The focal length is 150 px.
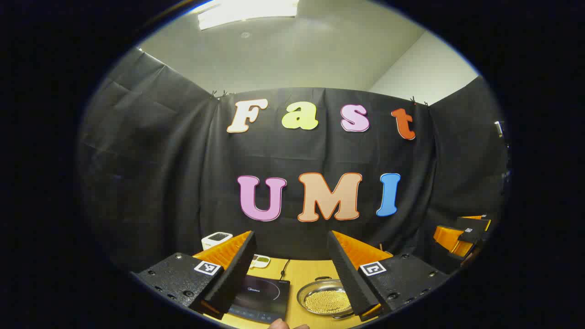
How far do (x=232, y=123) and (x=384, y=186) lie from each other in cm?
112.4

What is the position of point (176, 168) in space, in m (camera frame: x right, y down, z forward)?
(-0.721, 0.007, 0.701)

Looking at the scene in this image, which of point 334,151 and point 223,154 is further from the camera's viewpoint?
point 223,154

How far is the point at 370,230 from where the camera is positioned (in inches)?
27.65

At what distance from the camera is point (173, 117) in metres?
0.688

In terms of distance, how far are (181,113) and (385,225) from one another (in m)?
1.605

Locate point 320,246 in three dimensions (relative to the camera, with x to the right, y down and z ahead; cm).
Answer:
(16.2, 52.1, 71.7)

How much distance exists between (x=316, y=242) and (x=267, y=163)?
0.594 m

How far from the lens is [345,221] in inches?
28.42

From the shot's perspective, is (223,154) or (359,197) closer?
(359,197)

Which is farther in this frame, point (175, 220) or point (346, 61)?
point (346, 61)

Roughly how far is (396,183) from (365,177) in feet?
0.727

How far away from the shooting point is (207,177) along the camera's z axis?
0.888m

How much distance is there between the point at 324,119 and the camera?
85.7cm

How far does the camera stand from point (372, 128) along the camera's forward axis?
77.9cm

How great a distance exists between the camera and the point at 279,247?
0.738 meters

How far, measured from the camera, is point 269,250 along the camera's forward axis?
740mm

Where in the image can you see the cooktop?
(260, 299)
